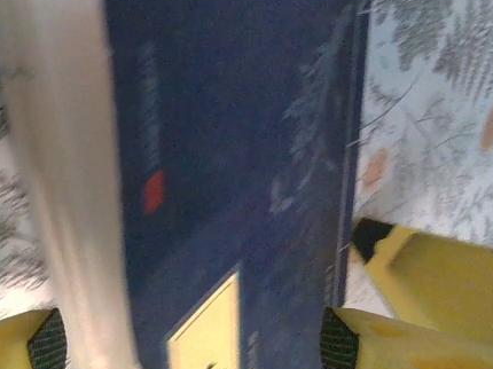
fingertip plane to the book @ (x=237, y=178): 0.03m
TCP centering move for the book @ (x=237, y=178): Right 0.01m, then up 0.02m
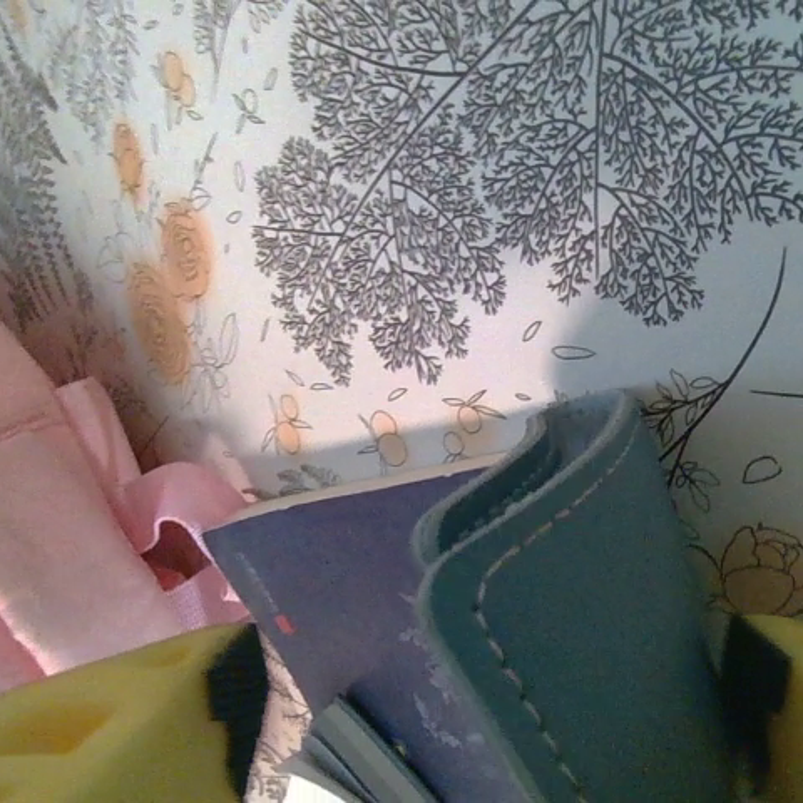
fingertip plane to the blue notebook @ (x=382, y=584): 0.06m
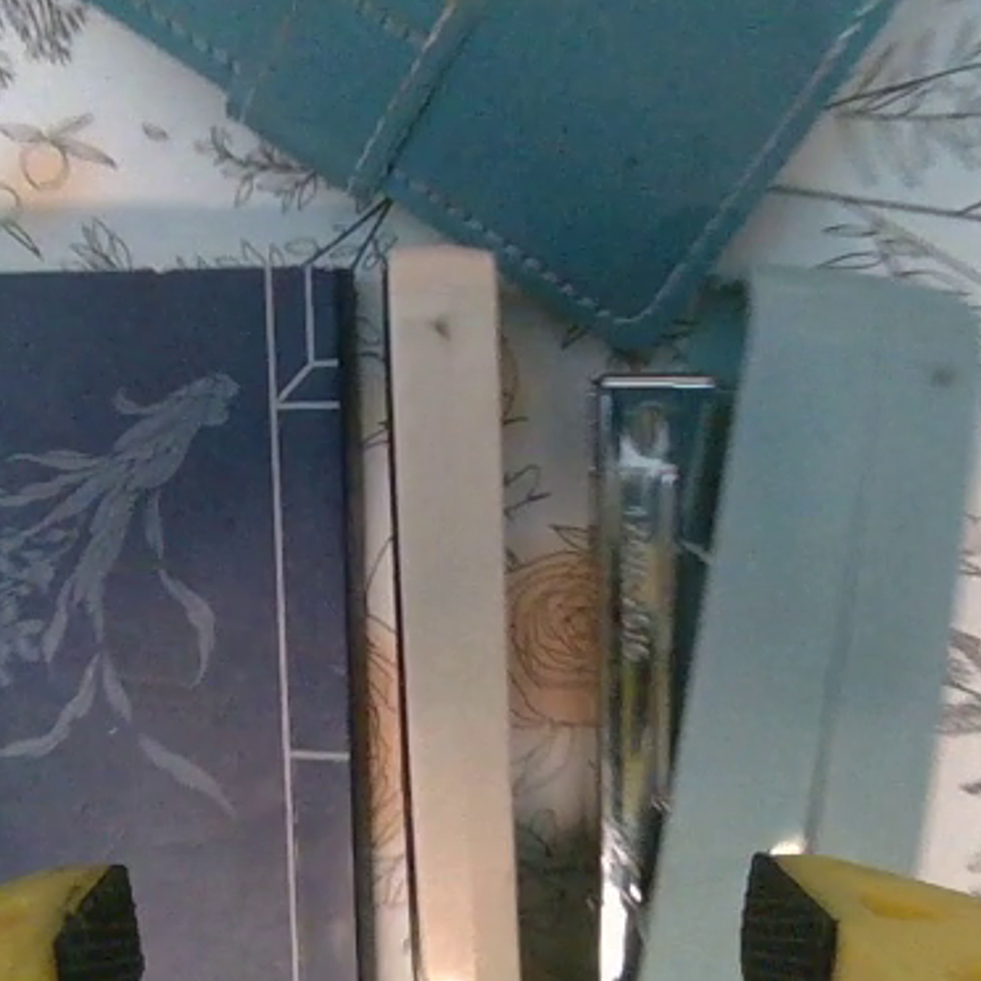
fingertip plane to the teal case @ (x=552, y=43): 0.07m
